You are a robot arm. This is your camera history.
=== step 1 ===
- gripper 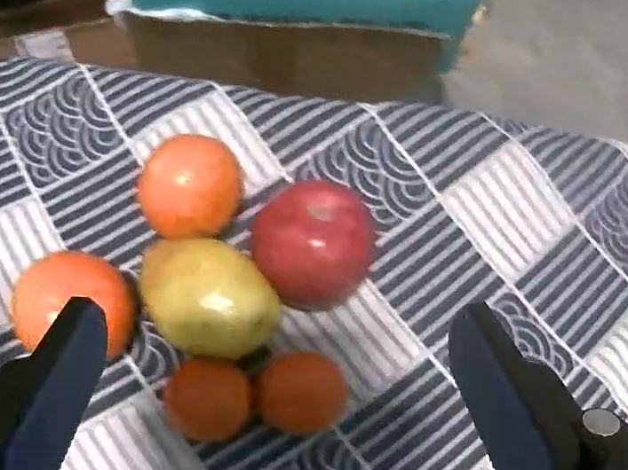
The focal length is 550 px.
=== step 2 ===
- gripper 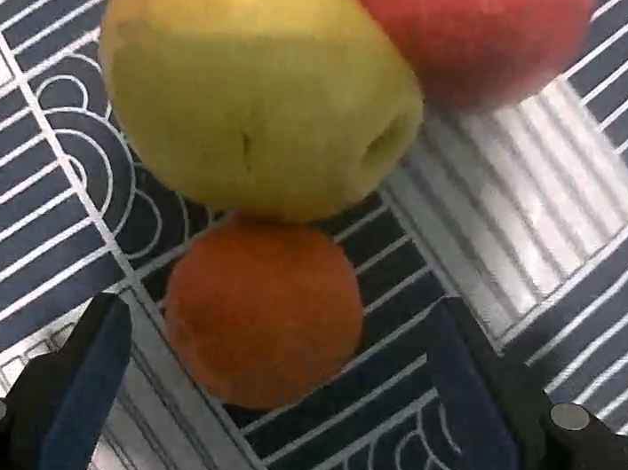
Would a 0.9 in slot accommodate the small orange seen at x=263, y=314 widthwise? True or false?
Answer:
false
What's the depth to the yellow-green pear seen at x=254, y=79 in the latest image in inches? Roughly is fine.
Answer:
4
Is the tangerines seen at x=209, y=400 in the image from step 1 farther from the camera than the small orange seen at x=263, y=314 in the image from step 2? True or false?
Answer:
true
